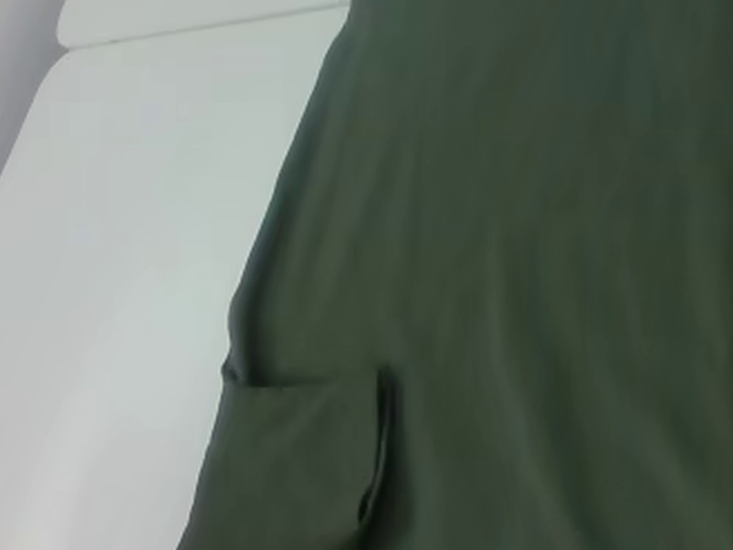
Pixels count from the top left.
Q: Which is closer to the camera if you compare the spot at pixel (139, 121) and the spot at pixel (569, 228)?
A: the spot at pixel (569, 228)
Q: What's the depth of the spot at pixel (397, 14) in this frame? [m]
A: roughly 0.594 m
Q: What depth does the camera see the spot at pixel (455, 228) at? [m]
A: roughly 0.513 m
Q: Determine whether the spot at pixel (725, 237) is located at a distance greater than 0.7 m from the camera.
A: nope
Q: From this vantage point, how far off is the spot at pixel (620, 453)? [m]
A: roughly 0.415 m
